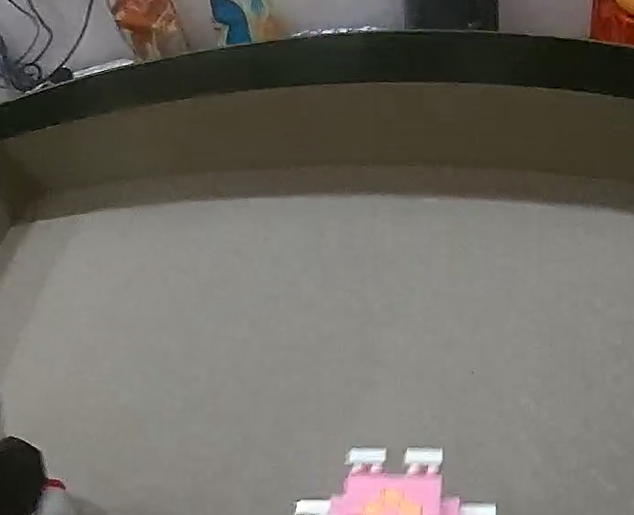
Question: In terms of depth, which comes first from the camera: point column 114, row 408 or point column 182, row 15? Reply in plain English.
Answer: Between point column 114, row 408 and point column 182, row 15, the one that comes first in depth is point column 114, row 408.

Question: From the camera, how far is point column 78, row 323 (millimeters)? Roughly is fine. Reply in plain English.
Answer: Point column 78, row 323 appears at a camera distance of 187 mm.

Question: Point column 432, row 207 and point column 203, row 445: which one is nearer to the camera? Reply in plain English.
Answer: Measured from the camera, the closer of point column 432, row 207 and point column 203, row 445 is point column 203, row 445.

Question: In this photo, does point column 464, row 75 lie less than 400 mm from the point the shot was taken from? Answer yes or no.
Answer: Yes

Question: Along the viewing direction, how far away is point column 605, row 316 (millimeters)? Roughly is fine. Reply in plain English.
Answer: In camera coordinates, point column 605, row 316 has a depth of 147 mm.

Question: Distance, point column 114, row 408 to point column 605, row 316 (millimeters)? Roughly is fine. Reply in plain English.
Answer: distance from point column 114, row 408 to point column 605, row 316 is roughly 149 mm

